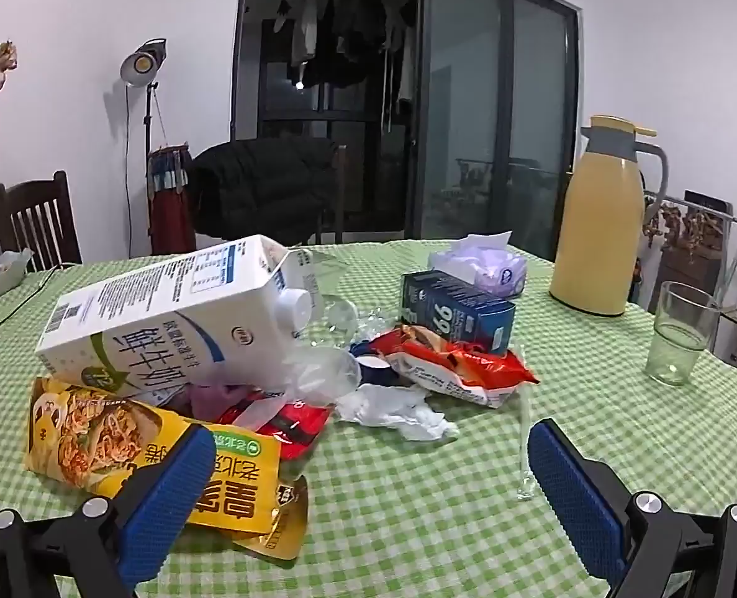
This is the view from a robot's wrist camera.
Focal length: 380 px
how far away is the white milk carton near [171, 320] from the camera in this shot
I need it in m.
0.225 meters
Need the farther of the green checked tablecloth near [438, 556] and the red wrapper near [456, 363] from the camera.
the red wrapper
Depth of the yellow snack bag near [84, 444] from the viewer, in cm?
18.5 centimeters
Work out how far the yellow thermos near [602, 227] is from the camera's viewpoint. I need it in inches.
18.7 inches
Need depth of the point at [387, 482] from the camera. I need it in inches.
9.0 inches
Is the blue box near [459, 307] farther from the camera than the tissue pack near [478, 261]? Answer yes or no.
no
